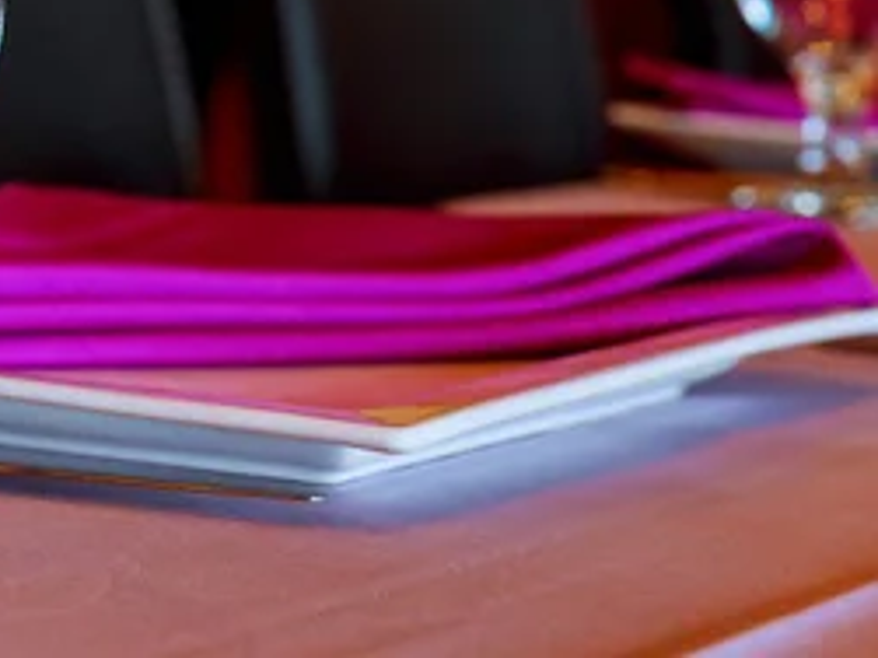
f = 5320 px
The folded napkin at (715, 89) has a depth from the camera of 181 cm.
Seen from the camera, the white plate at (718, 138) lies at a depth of 174 cm.
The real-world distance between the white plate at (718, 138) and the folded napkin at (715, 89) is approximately 8 cm.
